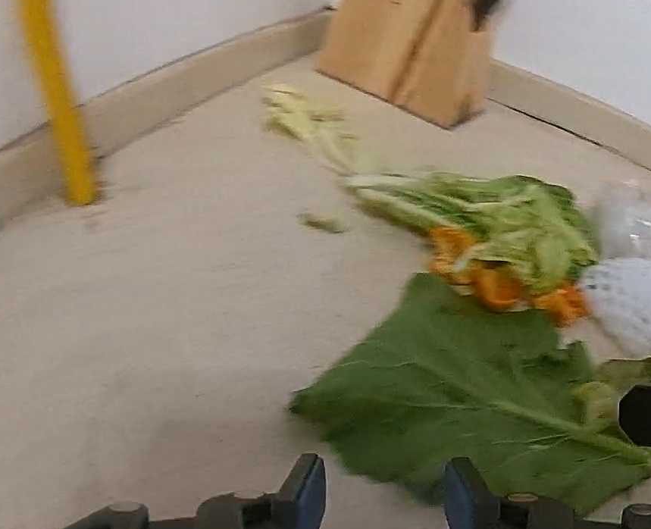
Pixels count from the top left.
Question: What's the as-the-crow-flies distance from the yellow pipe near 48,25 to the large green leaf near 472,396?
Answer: 307 millimeters.

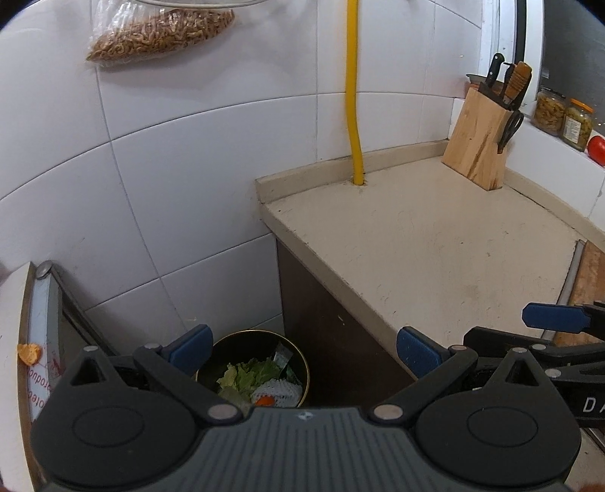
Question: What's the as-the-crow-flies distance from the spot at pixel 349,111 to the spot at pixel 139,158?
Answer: 347 millimeters.

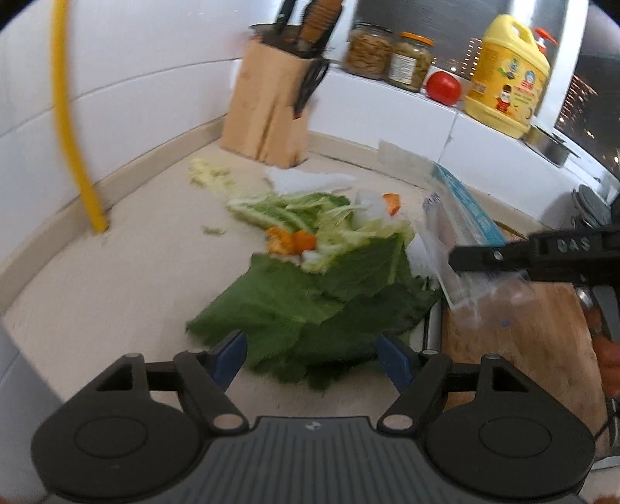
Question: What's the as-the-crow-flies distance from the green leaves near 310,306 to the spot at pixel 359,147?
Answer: 363 millimeters.

